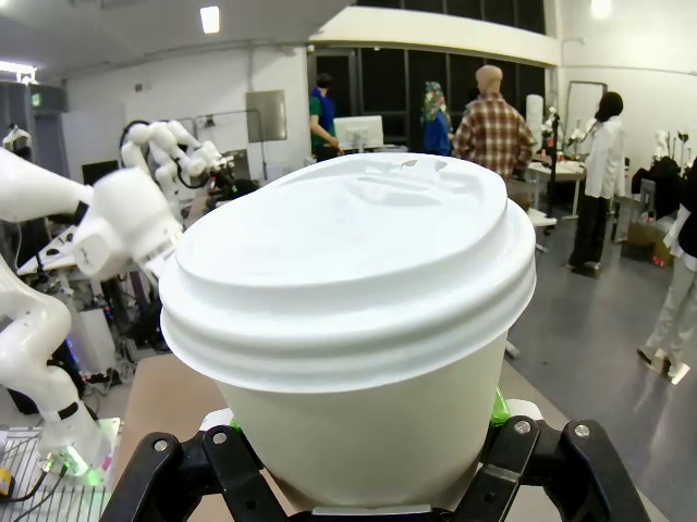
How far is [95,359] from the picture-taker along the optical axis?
7.226 ft

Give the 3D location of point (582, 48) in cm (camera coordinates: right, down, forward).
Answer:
(415.7, -394.7, 539.3)

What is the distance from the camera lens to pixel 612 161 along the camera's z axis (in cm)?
273.1

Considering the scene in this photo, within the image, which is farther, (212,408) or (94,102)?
(94,102)

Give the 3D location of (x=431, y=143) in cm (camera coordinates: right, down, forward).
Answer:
(94.8, -145.0, 432.1)

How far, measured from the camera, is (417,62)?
618.4 cm

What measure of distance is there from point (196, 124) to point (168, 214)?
19.331 feet

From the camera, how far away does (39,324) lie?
628mm

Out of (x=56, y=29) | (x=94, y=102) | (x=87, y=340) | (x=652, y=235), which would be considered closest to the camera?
(x=87, y=340)

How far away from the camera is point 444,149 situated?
13.964 feet

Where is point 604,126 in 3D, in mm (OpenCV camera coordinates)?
(2130, -1189, 2659)

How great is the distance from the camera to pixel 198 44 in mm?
4875

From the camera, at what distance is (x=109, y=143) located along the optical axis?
4.982m

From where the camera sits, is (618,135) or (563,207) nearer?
(618,135)

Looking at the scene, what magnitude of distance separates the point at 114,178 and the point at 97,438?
0.671 m

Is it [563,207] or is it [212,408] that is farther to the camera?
[563,207]

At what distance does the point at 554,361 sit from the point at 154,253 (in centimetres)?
242.8

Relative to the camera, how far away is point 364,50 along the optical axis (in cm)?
587.6

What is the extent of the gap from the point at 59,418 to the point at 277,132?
19.307ft

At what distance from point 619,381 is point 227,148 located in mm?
5854

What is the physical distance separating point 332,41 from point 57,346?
607.6 centimetres

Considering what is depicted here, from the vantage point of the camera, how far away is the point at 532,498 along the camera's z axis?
516 mm

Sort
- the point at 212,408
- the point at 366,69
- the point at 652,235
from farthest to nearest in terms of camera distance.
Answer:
1. the point at 366,69
2. the point at 652,235
3. the point at 212,408
